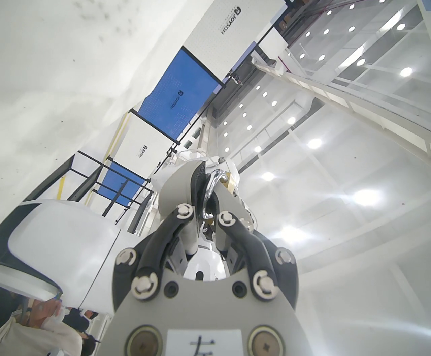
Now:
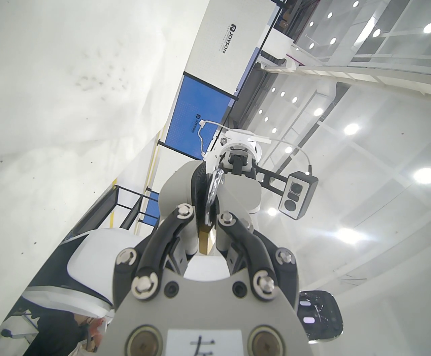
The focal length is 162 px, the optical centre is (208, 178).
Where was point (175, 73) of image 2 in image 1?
[180, 38]
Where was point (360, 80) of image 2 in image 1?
[334, 101]
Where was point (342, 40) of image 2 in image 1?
[330, 60]
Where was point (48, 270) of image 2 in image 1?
out of view
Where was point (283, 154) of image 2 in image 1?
[252, 152]
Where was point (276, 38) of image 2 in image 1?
[273, 38]
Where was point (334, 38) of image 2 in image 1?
[323, 55]
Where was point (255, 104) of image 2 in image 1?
[238, 97]
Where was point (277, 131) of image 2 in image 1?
[251, 129]
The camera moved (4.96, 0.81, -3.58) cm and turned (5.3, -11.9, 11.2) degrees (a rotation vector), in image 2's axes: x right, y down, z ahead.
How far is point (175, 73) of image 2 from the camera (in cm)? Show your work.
In image 1: (180, 38)
Lens distortion: too large to triangulate
Depth by eye: about 47.7 cm
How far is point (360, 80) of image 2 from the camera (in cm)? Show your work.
In image 1: (334, 101)
Lens distortion: too large to triangulate
Depth by eye: about 685.2 cm
